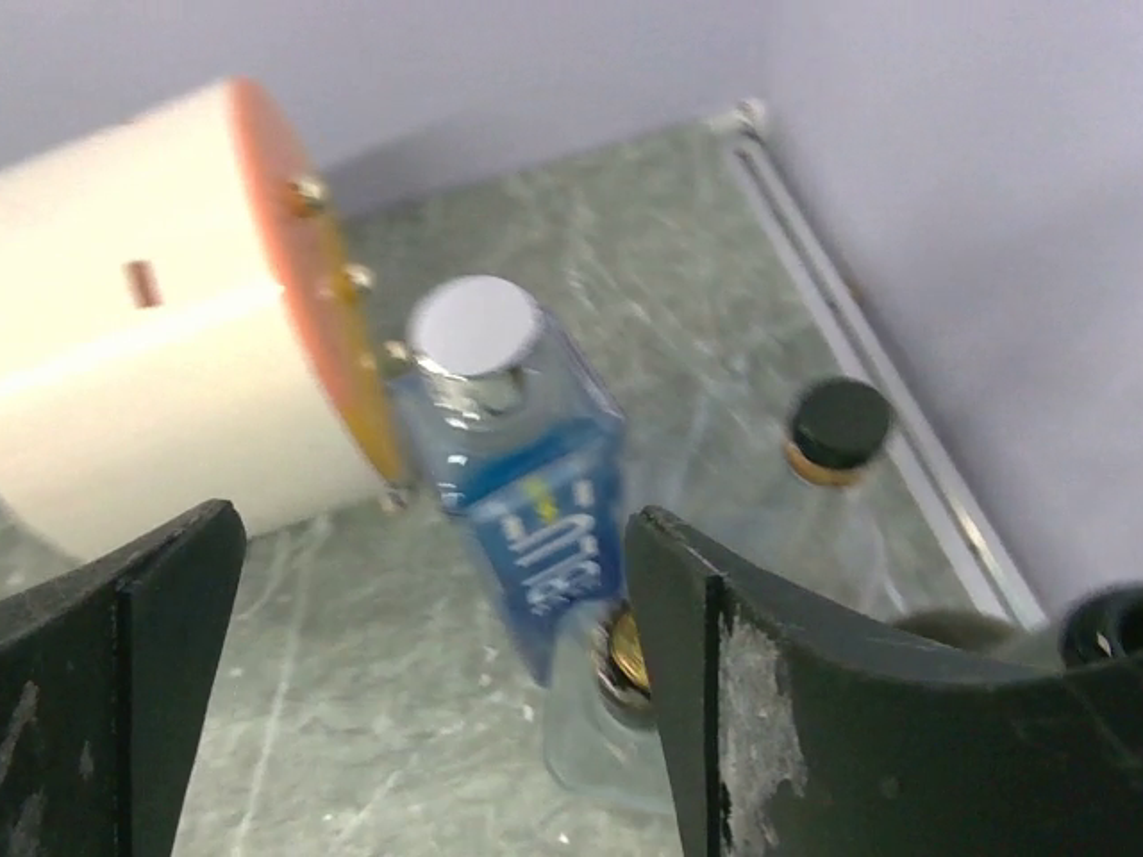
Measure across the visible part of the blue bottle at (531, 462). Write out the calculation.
True size ≈ 5.9 cm
Opposite edges: (443, 511), (620, 414)
Size in pixels = √((620 - 443)² + (511 - 414)²) = 202 px
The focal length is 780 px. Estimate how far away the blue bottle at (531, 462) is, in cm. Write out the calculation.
Depth = focal length · true size / size in pixels = 780 · 5.9 / 202 = 22.8 cm
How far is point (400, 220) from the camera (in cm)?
65.4
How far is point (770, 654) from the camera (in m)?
0.079
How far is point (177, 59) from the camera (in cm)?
52.6
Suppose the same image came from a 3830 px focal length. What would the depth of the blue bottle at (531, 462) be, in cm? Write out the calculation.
Depth = focal length · true size / size in pixels = 3830 · 5.9 / 202 = 111.9 cm
